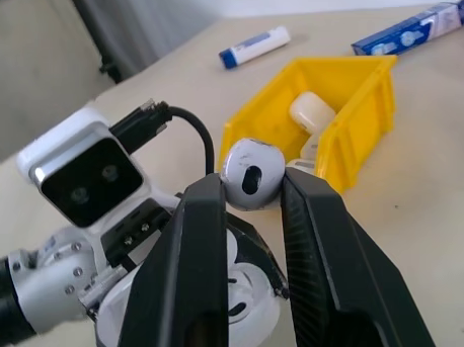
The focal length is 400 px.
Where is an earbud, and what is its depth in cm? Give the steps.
Location: (253, 165)
Edges: (243, 210), (260, 142)
Apparent size = sqrt((260 - 243)^2 + (210 - 142)^2) = 70 px
Physical size: about 1.8 cm
Depth = focal length * physical size / apparent size = 400 * 1.8 / 70 = 10.3 cm
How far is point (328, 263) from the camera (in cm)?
6.3
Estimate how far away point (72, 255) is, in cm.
23.7
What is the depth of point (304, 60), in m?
0.435
